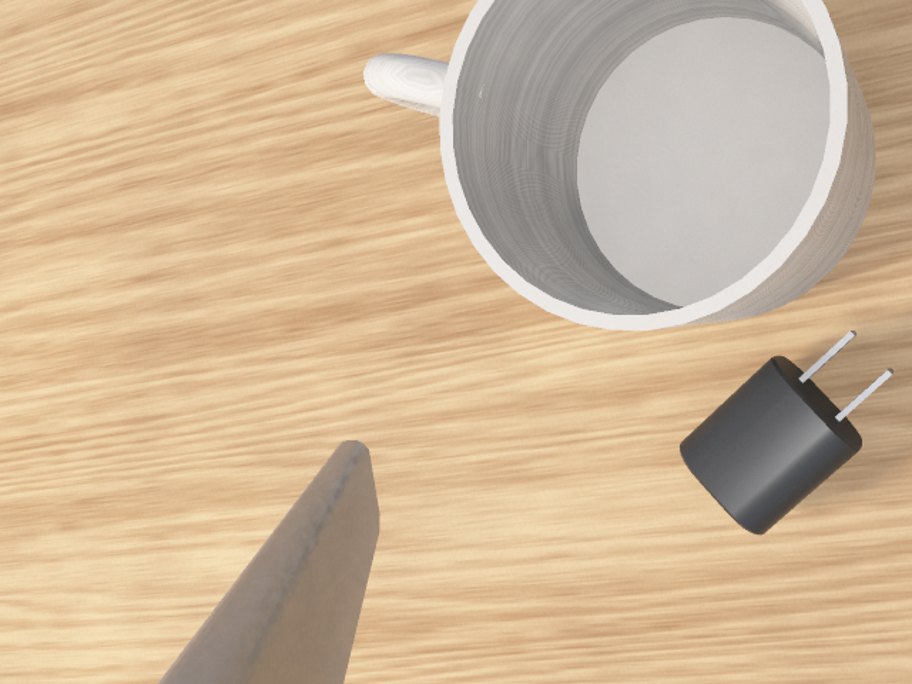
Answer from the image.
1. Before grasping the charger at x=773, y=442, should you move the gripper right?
yes
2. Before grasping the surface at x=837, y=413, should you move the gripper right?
yes
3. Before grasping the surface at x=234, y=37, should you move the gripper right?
no
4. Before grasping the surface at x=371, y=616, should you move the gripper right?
no
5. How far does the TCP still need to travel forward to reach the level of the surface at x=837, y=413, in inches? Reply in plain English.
The along-axis distance from the fingertips to the surface at x=837, y=413 works out to 4.1 in.
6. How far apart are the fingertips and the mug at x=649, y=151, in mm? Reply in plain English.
The mug at x=649, y=151 lies roughly 153 mm from the fingertips.
